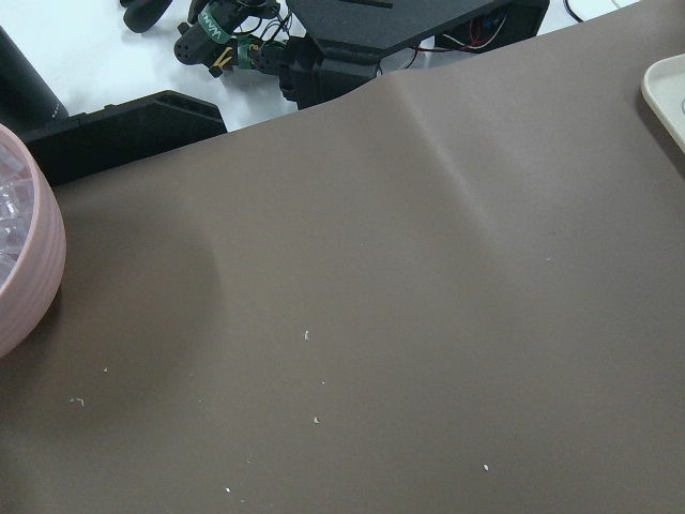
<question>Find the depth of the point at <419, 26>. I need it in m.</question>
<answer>0.460m</answer>
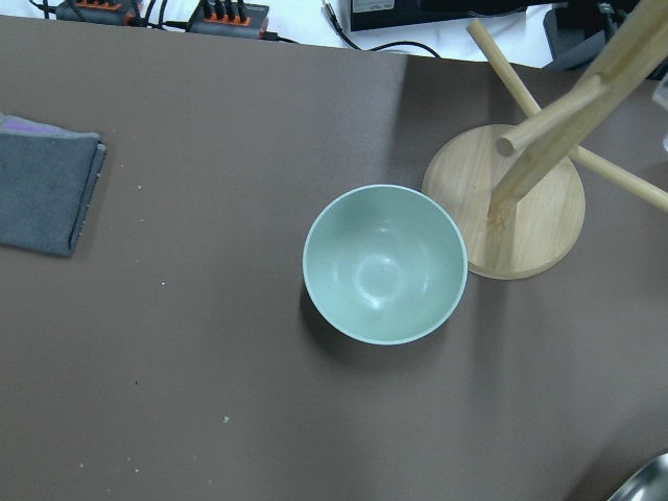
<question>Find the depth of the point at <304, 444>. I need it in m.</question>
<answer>0.419m</answer>
